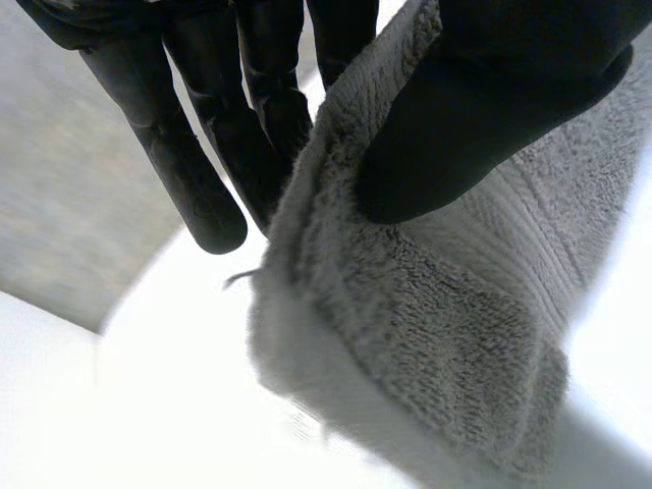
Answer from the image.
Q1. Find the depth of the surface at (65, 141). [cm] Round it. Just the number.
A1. 58

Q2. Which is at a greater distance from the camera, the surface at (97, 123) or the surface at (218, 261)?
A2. surface at (97, 123)

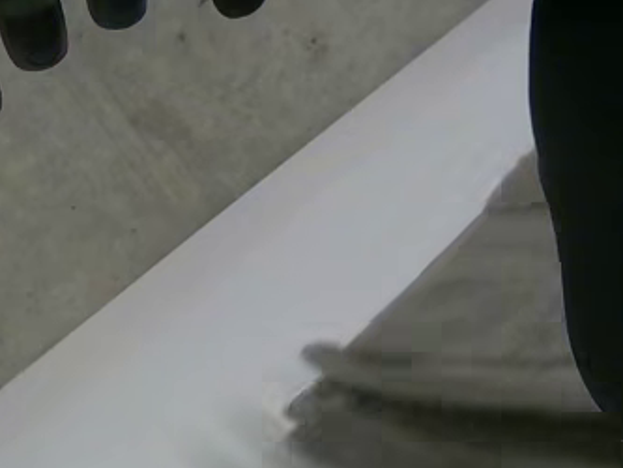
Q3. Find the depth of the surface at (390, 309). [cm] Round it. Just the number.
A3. 32

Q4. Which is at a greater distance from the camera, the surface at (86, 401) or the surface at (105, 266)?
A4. surface at (105, 266)

